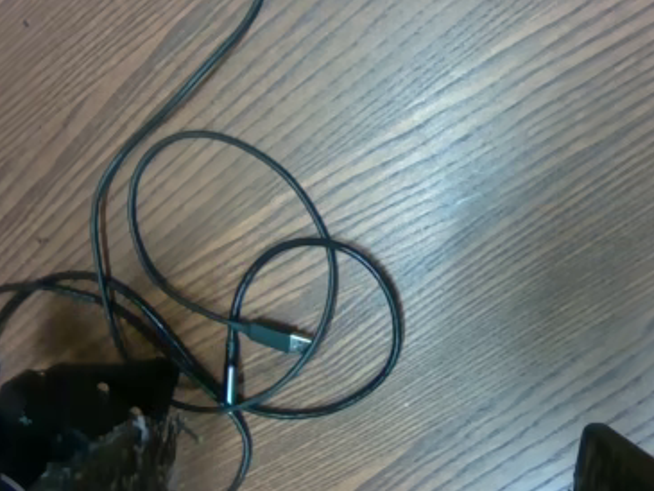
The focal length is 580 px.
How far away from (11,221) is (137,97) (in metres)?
0.12

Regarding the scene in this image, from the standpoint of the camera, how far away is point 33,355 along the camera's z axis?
15.90 inches

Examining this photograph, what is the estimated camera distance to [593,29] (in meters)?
0.28

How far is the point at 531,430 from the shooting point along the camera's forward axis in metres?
0.32

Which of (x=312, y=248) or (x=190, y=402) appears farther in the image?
(x=190, y=402)

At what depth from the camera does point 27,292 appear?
399 mm

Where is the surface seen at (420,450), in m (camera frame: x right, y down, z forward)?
(0.055, 0.119, 0.335)

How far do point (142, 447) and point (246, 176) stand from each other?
0.27m

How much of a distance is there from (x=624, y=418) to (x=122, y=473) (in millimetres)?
298

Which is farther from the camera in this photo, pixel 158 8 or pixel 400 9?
pixel 158 8

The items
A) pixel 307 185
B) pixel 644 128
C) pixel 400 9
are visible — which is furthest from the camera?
pixel 307 185

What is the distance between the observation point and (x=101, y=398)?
0.29 m

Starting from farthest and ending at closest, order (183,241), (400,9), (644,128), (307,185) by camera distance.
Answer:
(183,241)
(307,185)
(400,9)
(644,128)

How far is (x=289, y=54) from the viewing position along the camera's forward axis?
13.05 inches

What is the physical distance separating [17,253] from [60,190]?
54 millimetres

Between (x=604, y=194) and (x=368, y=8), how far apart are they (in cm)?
16.2

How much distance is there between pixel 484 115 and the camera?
30.4cm

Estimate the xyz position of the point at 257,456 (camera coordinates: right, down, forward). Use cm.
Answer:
(-4.2, 13.0, 36.5)

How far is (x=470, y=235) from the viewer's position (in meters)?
0.31

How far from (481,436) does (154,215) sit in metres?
0.23

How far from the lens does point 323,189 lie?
334 millimetres

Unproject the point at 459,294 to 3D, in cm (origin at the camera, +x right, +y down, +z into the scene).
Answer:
(7.4, 2.7, 31.9)

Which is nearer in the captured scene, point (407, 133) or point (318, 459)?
point (407, 133)
